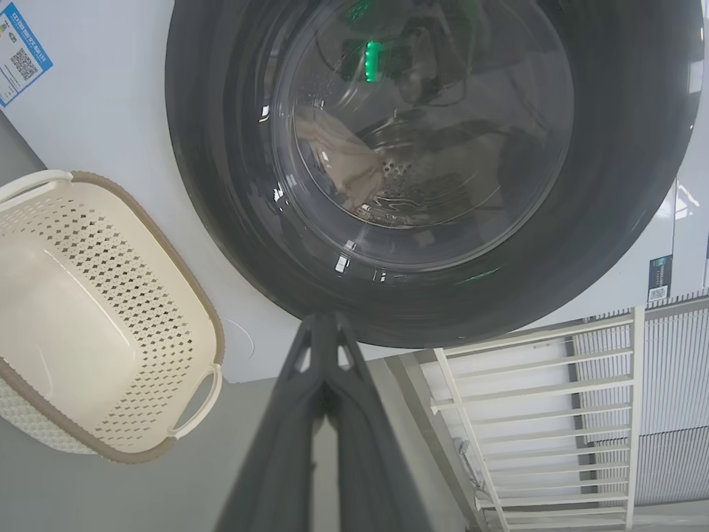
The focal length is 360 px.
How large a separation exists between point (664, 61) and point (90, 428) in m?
0.642

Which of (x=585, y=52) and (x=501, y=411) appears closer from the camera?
(x=585, y=52)

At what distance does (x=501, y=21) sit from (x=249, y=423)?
69.1cm

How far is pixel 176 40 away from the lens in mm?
292

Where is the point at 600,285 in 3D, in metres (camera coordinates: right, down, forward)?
(0.288, 0.023, 0.430)

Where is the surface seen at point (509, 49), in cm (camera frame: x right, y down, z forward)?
(13.4, -18.5, 30.6)

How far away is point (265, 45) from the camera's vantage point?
0.307m

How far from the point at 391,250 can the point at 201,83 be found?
26.4 cm

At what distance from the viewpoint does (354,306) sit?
0.425 meters

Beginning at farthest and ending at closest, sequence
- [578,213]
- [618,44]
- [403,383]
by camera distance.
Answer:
[403,383] → [578,213] → [618,44]

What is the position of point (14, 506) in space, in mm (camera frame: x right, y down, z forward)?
(-328, 234, 315)

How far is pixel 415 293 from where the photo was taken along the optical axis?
0.416 metres

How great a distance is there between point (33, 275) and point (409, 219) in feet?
1.483

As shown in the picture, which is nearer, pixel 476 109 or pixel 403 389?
pixel 476 109

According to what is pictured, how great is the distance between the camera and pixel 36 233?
392mm

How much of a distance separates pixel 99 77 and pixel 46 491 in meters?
0.433

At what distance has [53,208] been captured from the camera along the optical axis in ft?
1.202

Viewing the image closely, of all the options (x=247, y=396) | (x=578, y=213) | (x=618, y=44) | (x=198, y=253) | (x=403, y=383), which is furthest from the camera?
(x=403, y=383)

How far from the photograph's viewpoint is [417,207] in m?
0.417

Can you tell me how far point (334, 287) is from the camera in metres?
0.418

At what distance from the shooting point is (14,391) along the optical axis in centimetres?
28.2

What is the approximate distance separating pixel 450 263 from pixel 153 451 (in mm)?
368

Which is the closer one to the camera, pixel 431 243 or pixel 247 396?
pixel 431 243
